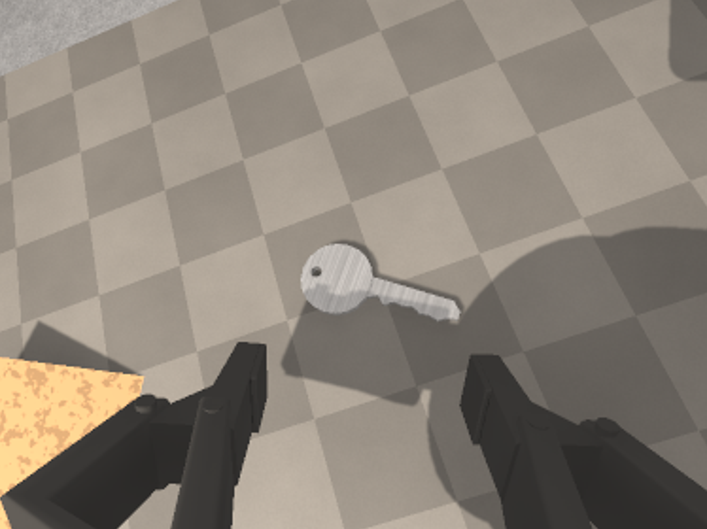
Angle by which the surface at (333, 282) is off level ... 0°
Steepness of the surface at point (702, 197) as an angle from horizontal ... 0°
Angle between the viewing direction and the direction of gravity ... 21°
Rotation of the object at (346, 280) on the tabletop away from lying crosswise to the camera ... 11°
